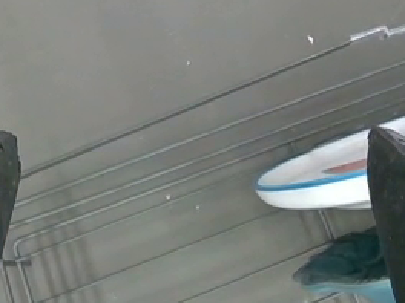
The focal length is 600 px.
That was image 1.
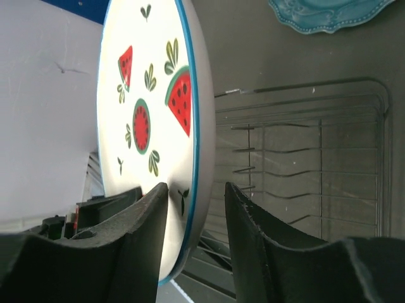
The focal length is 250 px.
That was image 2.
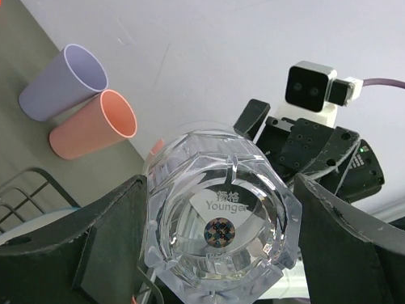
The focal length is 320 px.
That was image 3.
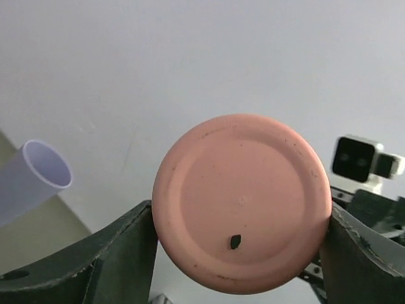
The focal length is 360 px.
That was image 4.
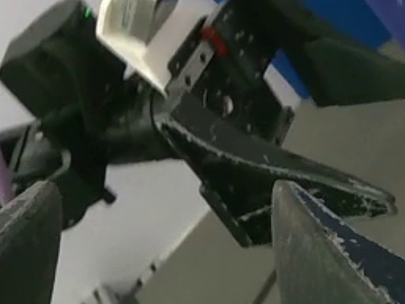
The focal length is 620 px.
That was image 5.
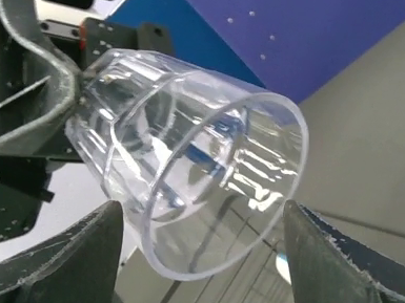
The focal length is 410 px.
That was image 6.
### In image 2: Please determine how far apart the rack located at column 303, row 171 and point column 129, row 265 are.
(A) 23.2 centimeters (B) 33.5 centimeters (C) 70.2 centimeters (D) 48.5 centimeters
B

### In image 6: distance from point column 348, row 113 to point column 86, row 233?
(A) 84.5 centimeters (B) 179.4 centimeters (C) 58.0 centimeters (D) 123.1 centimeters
C

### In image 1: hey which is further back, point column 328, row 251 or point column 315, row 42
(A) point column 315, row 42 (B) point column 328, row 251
A

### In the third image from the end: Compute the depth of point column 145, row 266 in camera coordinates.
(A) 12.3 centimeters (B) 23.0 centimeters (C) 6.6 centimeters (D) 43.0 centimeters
A

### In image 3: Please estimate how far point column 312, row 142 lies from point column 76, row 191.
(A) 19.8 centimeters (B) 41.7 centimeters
B

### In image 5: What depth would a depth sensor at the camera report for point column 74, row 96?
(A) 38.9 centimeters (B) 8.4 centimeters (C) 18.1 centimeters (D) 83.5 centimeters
A

